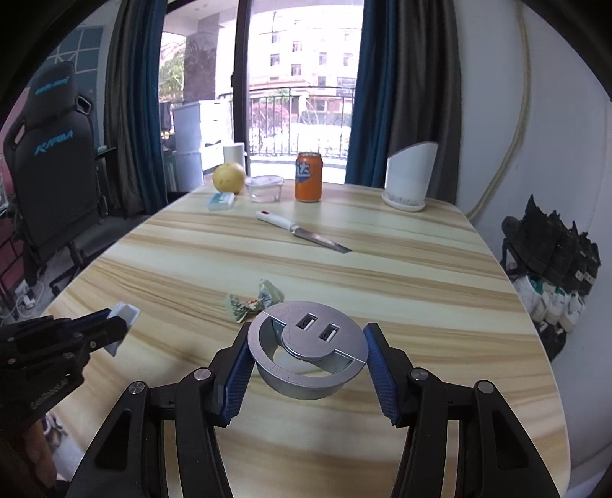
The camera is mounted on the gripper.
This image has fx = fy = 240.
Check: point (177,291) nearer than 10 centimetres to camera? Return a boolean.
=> false
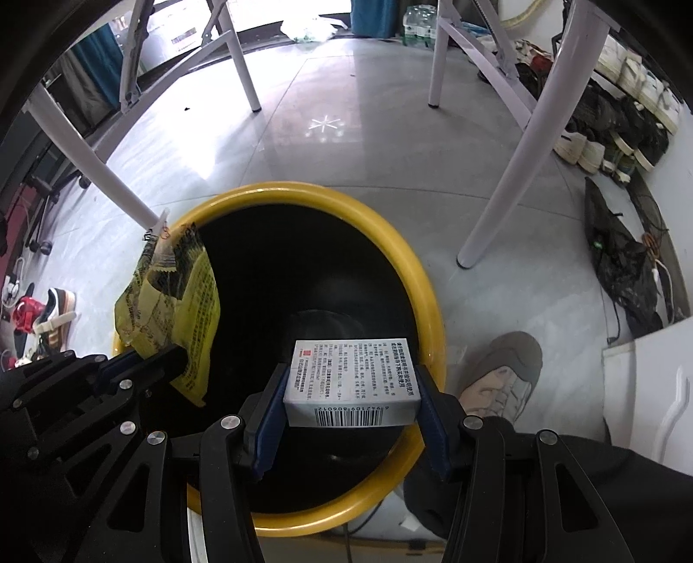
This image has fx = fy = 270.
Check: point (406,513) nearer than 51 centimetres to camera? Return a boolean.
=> true
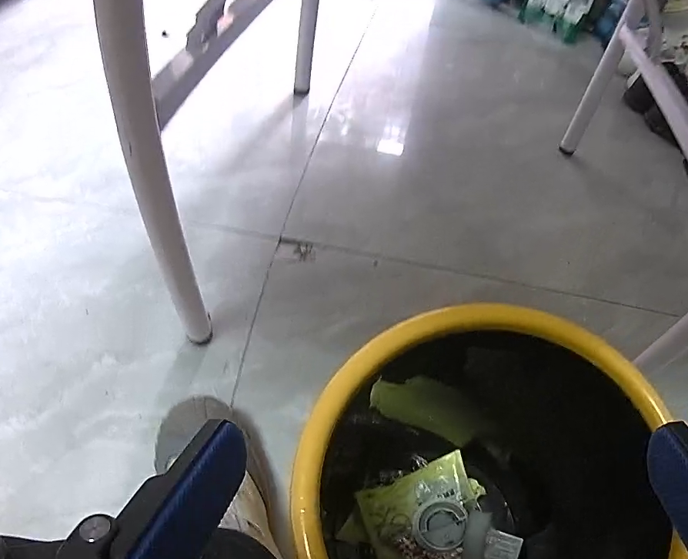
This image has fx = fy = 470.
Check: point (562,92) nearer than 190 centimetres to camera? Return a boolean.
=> true
